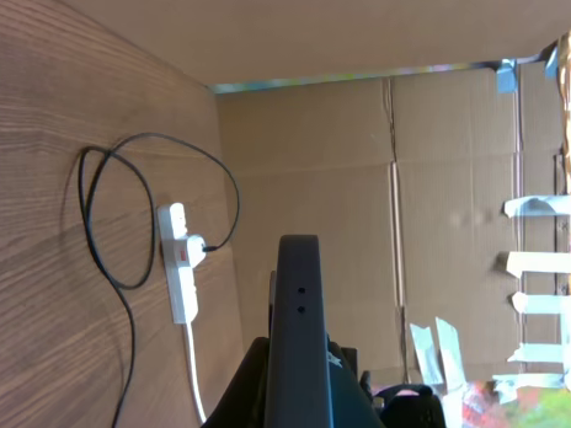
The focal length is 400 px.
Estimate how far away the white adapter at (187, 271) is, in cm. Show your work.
Physical size ≈ 20.6 cm
Edge pixels: (176, 203), (195, 317)
Size in the image = √((195 − 176)² + (317 − 203)²) = 116 px
Distance from the camera = focal length × physical size / size in the image = 400 × 20.6 / 116 = 71.0 cm
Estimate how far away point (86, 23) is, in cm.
50.0
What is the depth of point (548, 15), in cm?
64.4
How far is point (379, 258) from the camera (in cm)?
102.9
